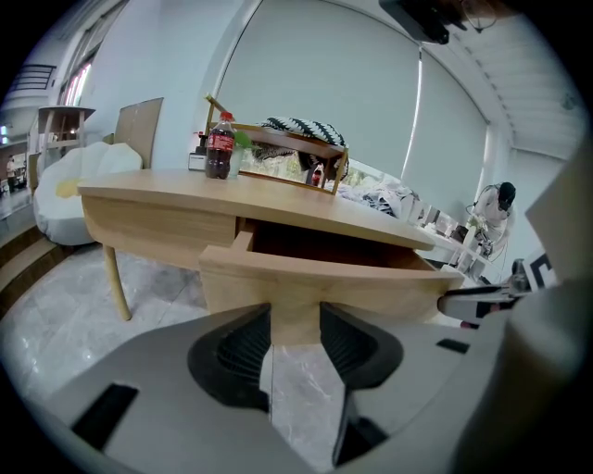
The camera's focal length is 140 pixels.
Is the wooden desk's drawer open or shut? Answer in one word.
Open
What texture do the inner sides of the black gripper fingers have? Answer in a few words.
Ridged, with parallel grooves
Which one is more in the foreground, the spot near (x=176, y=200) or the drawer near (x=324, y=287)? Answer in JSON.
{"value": "drawer"}
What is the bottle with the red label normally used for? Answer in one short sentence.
It is used to hold a soft drink.
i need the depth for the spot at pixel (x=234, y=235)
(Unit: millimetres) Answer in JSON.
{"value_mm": 186}
